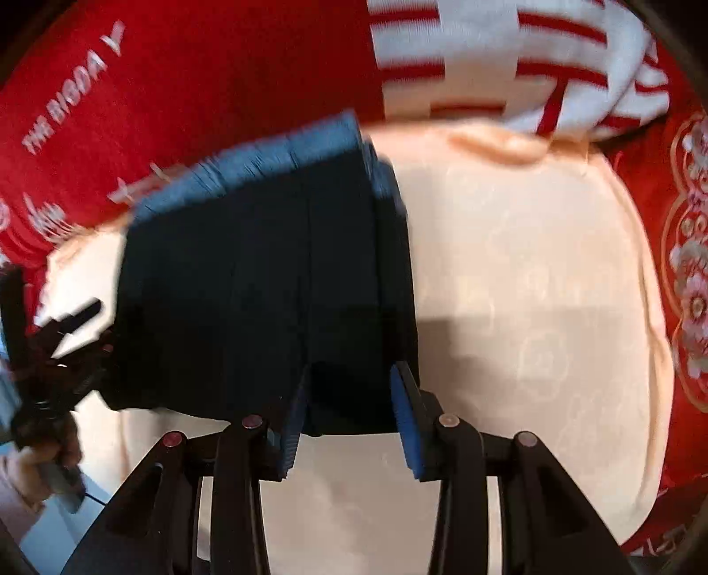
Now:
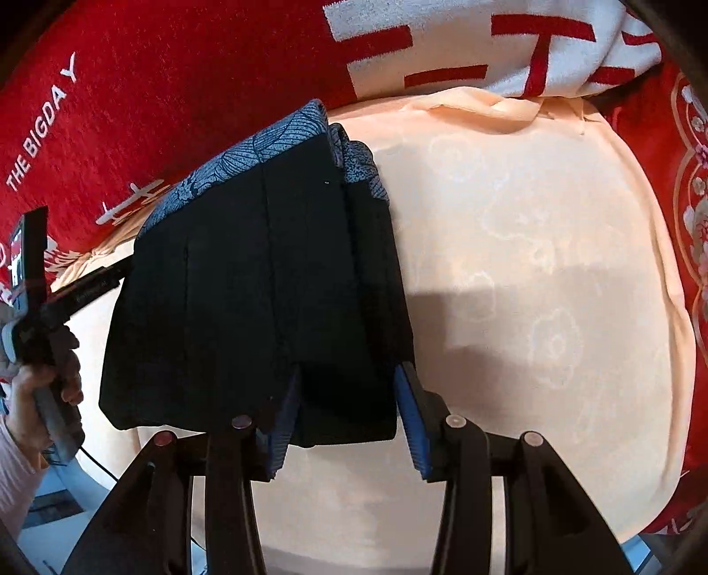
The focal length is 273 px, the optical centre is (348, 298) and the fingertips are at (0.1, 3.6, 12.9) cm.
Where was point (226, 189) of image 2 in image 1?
[258, 187]
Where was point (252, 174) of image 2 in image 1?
[286, 174]
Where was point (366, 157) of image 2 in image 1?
[391, 175]
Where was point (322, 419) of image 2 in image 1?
[333, 420]
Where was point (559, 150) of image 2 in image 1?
[562, 187]
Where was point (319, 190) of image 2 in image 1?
[350, 199]
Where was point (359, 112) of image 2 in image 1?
[386, 132]
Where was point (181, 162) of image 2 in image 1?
[206, 150]
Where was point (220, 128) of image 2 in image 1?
[253, 123]
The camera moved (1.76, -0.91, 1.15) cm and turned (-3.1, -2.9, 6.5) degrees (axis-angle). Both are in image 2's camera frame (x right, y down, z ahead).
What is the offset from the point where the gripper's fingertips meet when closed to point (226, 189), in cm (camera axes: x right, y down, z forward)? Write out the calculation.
Same point in image 1: (258, 187)
Lens distortion: too large to triangulate
Depth by eye ~ 16.7 cm
Right of the camera ~ -8.5 cm
Down from the camera ~ -7.7 cm
Offset = (right, down, depth) - fingertips = (-8.5, -7.7, 16.7) - (0.1, 3.6, 12.9) = (-8.6, -11.3, 3.8) cm
Between the fingers? no
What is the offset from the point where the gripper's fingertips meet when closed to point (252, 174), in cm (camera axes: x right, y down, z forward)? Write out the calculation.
Same point in image 1: (286, 174)
Lens distortion: too large to triangulate
Depth by eye ~ 16.0 cm
Right of the camera ~ -6.4 cm
Down from the camera ~ -8.3 cm
Offset = (right, down, depth) - fingertips = (-6.4, -8.3, 16.0) - (0.1, 3.6, 12.9) = (-6.5, -11.9, 3.1) cm
Between the fingers? no
